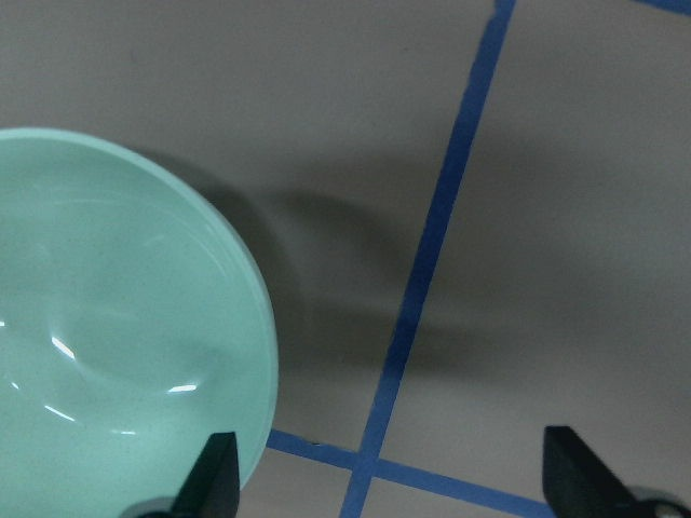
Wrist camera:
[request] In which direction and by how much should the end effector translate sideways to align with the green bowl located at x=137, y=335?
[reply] 10.5cm to the left
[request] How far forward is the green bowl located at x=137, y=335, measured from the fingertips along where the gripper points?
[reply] approx. 6.1cm
